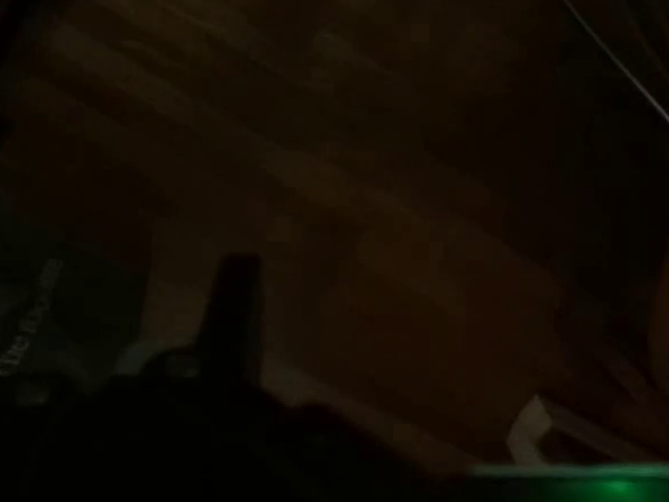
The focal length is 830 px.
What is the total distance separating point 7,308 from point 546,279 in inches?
35.19

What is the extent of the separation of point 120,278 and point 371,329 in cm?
44.3

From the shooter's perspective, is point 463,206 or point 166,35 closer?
point 166,35

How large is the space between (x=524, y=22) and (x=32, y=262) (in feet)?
2.803

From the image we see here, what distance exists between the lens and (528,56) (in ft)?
4.397

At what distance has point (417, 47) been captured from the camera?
4.306 feet

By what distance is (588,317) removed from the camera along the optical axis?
152.8 centimetres

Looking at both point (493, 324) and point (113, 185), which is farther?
point (493, 324)

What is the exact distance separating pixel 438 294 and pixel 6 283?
0.711 m

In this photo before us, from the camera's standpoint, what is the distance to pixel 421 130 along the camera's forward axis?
53.64 inches

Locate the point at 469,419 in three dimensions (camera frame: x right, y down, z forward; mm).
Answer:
(252, 313, 1579)

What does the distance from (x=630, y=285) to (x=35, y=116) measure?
1059 millimetres

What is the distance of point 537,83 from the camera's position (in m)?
1.359

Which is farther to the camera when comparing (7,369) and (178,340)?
(178,340)

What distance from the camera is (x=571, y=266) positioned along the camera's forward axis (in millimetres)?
1486

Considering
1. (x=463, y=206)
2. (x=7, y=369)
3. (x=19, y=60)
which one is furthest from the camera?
(x=463, y=206)

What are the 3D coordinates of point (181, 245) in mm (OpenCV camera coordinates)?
(-254, -9, 1383)

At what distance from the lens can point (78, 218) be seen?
53.02 inches

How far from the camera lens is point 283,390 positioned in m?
1.502

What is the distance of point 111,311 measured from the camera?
1288mm

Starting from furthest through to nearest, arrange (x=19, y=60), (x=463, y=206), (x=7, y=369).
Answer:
(x=463, y=206) → (x=19, y=60) → (x=7, y=369)

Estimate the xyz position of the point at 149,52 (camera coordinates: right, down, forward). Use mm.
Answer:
(-285, -306, 1264)

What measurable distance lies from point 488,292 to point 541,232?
0.459ft
